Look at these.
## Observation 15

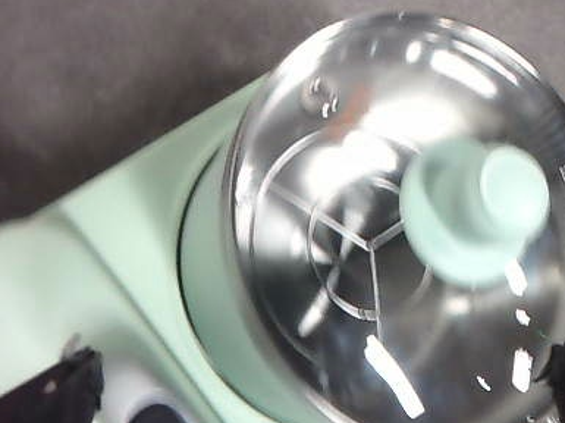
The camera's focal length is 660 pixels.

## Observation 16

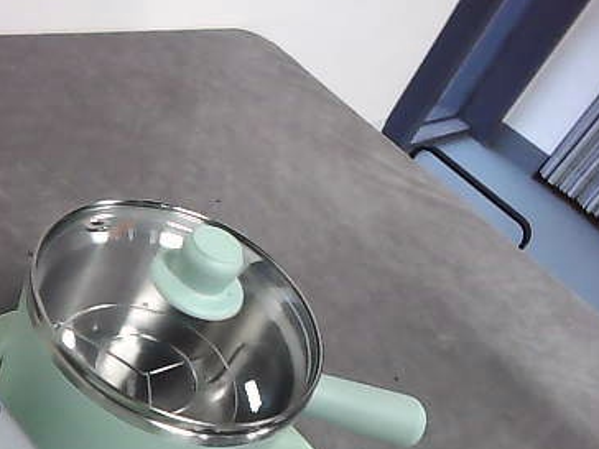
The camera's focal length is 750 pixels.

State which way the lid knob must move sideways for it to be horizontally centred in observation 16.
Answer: right
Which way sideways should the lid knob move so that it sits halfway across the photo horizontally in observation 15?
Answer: left
